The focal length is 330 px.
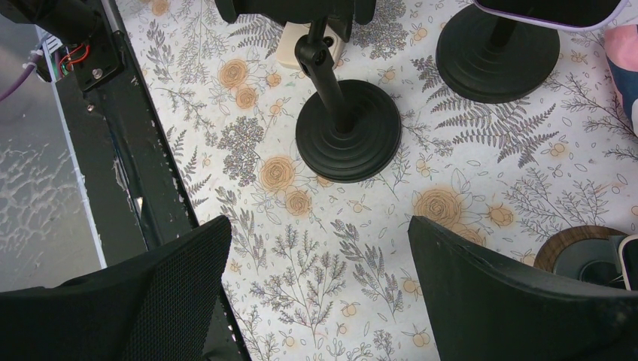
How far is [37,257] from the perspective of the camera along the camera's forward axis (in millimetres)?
414

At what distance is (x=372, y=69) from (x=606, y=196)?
25.1 centimetres

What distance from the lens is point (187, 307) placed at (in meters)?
0.103

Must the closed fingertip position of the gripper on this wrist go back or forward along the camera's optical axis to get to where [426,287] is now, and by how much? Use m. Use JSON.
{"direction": "back", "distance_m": 0.020}

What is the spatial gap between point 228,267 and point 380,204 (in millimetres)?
177

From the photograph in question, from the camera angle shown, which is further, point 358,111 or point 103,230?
point 103,230

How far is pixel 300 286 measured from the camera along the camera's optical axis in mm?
330

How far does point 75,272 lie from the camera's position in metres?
0.395

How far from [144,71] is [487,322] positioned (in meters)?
0.497

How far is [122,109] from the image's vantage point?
1.428ft

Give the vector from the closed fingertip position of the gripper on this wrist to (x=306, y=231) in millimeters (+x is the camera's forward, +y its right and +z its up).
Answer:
(191, -15, -31)

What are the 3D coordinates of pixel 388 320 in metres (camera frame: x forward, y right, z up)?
(0.304, 0.062, -0.127)

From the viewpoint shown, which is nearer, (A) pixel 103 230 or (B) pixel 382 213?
(B) pixel 382 213

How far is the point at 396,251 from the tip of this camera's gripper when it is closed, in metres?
0.187

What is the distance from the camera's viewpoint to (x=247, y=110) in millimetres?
389

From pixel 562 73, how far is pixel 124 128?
1.672ft

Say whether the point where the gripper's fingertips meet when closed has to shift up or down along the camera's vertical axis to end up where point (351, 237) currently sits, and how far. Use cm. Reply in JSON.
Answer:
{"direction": "down", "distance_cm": 3.5}

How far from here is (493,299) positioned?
0.077 metres

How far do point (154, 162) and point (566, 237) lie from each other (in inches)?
17.53

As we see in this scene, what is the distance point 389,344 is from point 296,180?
7.31 inches

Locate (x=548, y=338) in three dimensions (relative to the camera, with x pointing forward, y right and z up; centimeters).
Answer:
(6.0, 4.2, -2.9)

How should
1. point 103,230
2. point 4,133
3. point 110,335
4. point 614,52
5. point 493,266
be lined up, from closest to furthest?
point 110,335 → point 493,266 → point 614,52 → point 103,230 → point 4,133

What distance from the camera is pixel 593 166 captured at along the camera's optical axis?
0.290 metres

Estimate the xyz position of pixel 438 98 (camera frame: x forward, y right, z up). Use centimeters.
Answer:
(33.7, 12.1, 9.0)

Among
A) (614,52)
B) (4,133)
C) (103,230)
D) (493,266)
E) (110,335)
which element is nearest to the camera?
(110,335)

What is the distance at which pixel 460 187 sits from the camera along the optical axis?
313mm

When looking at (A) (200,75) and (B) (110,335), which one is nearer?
(B) (110,335)
